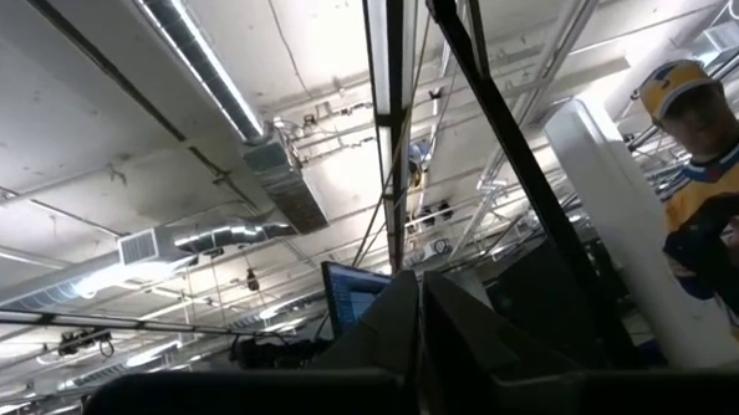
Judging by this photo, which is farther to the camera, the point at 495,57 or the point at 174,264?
the point at 174,264

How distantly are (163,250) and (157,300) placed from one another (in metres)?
1.614

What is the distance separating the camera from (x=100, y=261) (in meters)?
3.394

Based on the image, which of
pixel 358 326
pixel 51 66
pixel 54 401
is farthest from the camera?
pixel 54 401

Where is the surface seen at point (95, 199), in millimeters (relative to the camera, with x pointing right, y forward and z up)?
(-2056, 3070, 59)

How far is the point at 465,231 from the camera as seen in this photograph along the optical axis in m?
5.165

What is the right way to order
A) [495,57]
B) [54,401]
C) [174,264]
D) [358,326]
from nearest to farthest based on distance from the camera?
1. [358,326]
2. [495,57]
3. [174,264]
4. [54,401]

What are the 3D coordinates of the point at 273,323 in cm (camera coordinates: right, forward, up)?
(-129.0, 540.9, -156.3)

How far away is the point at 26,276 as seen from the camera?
3525 millimetres

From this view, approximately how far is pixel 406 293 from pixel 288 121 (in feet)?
9.760

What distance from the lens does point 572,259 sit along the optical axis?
67.1cm

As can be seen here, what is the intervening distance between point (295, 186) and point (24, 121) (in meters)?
1.664

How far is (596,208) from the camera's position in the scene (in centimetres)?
343.6

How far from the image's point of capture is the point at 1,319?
2.893m

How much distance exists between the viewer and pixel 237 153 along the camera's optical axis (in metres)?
3.165

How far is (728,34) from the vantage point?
10.978ft

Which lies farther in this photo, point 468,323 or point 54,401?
point 54,401

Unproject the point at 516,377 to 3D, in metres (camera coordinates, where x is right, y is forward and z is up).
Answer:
(0.020, 0.054, -0.023)

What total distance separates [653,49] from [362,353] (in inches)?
179.85

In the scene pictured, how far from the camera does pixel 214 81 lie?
6.831 feet

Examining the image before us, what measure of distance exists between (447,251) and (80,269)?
3903mm

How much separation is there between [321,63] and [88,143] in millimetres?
1557
